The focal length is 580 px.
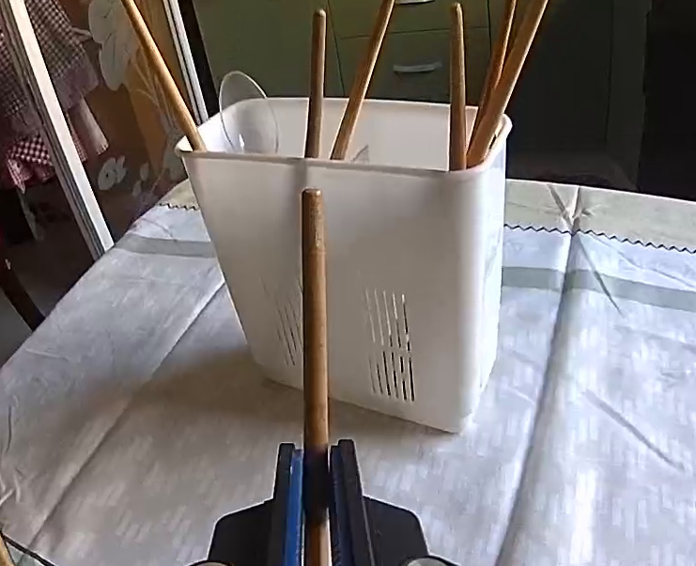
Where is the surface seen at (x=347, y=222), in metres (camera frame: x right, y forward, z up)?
(0.000, 0.236, 0.025)

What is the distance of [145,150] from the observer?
1.28 meters

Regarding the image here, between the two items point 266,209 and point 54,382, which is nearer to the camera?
point 266,209

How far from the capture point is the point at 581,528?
0.25 meters

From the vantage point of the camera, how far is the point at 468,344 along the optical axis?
255 mm

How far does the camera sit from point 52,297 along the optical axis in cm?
175.2

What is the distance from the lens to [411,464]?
292mm

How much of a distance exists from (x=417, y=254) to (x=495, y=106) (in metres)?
0.07

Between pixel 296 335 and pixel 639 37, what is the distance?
1.57 meters

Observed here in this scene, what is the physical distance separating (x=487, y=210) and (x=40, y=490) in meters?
0.30

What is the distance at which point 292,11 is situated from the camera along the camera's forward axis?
62.99 inches

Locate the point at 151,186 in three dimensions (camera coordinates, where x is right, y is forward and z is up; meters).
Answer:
(-0.459, 1.302, 0.233)

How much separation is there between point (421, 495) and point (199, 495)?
11.9cm

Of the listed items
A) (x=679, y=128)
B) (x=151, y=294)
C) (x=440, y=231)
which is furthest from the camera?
(x=679, y=128)

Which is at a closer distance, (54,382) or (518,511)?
(518,511)

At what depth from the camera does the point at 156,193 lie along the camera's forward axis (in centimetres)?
132.3

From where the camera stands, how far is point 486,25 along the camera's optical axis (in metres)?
1.61

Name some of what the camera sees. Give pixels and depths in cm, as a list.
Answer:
- white utensil basket [387,270]: 24.4 cm
